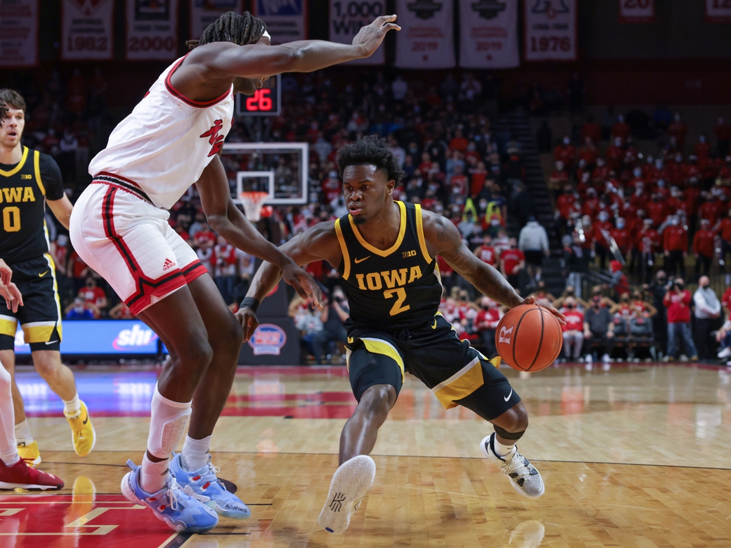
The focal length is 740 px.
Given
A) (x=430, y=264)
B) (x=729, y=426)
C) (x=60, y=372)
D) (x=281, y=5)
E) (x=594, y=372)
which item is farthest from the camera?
(x=281, y=5)

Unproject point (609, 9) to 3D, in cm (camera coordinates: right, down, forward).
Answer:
(756, -821, 2303)

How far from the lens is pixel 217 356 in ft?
11.7

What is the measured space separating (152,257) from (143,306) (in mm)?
211

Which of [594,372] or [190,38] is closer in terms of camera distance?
[594,372]

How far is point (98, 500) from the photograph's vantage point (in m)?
3.93

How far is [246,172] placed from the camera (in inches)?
532

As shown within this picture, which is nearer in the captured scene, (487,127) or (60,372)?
(60,372)

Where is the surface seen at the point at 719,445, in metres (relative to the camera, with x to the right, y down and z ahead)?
(2.69, 1.30, 5.64)

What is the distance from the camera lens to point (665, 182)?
19.2m

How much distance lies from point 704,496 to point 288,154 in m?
10.8

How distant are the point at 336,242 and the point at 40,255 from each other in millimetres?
2288

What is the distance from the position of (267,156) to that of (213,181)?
33.7ft

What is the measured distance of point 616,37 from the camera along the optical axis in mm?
23331

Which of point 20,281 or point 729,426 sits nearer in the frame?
point 20,281

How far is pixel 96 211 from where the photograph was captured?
10.6 feet

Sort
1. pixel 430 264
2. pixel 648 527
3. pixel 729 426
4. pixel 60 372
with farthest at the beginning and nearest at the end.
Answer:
pixel 729 426, pixel 60 372, pixel 430 264, pixel 648 527

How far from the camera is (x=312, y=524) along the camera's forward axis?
349cm

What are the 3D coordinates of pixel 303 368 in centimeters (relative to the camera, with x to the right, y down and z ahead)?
(-109, 166, 1302)

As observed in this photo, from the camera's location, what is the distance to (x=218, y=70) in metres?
3.09

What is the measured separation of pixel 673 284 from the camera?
14.7 meters

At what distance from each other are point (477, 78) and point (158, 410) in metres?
21.9

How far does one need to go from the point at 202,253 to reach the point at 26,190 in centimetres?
1078
